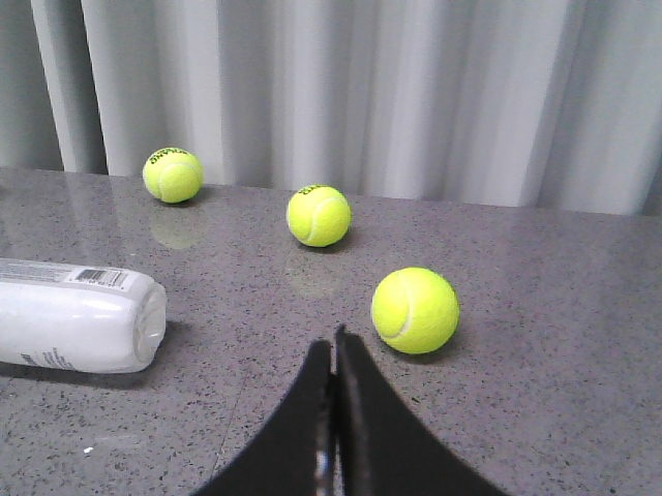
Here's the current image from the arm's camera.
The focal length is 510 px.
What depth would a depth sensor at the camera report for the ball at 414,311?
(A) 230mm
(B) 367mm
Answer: (B)
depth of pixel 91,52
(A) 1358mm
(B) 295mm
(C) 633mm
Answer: (C)
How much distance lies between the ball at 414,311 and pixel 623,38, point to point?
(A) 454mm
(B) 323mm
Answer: (A)
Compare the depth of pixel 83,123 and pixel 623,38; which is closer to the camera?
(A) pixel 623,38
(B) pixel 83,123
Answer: (A)
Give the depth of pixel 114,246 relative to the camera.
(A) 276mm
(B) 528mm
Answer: (B)
